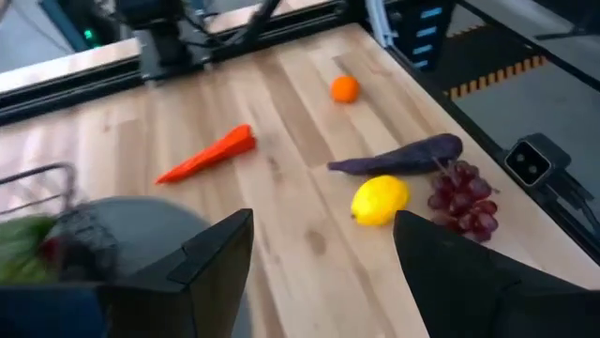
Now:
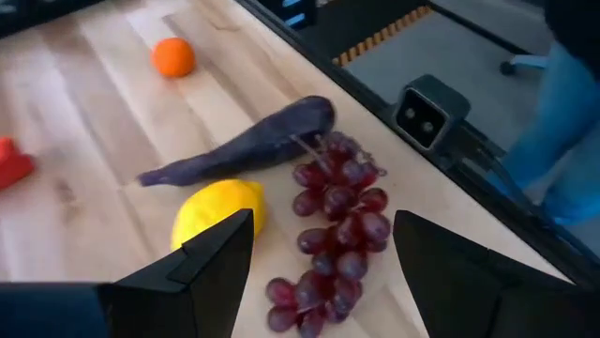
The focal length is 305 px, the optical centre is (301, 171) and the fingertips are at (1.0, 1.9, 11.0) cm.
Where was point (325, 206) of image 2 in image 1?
[450, 205]
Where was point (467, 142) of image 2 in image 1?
[563, 186]
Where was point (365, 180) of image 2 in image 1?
[483, 194]
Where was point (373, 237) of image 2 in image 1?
[485, 228]
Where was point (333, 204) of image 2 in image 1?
[458, 204]
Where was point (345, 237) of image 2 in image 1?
[465, 224]
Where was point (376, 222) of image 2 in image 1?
[488, 219]
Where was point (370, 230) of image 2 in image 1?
[483, 224]
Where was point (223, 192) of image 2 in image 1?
[388, 184]
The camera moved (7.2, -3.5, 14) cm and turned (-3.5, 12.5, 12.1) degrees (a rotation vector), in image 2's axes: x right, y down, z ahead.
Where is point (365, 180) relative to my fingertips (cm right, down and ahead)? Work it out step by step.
In image 1: (483, 194)
Lens distortion: small, but there's too little parallax to triangulate reliably
Estimated depth ≈ 20.3 cm
Right of the camera = (x - centre x) × depth / focal length = (365 - 301) × 20.3 / 305 = 4.3 cm
Down from the camera = (y - centre y) × depth / focal length = (180 - 171) × 20.3 / 305 = 0.6 cm
Offset = (right, down, depth) - fingertips = (4.3, 0.6, 20.3) - (1.0, 1.9, 11.0) = (3.3, -1.3, 9.3) cm
Between the fingers? no
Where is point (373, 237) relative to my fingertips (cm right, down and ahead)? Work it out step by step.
In image 1: (485, 228)
Lens distortion: small
With the camera's turn undone = (485, 228) rotated by (3.5, -12.5, -12.1) degrees = (408, 175)
Shift in y = 175 - 237 = -62 px
Pixels from centre = 175 - 171 = 4 px
Depth = (focal length × move down - pixels from centre × move ahead) / shift = (305 × (-3.5) - 4 × 14) / (-62) = (-1067.5 - 56) / (-62) = -1123.5 / (-62) = 18.1 cm
Right of the camera = (x - centre x) × depth / focal length = (373 - 301) × 18.1 / 305 = 4.3 cm
Down from the camera = (y - centre y) × depth / focal length = (237 - 171) × 18.1 / 305 = 3.9 cm
Offset = (right, down, depth) - fingertips = (4.3, 3.9, 18.1) - (1.0, 1.9, 11.0) = (3.3, 2.0, 7.1) cm
Between the fingers? no
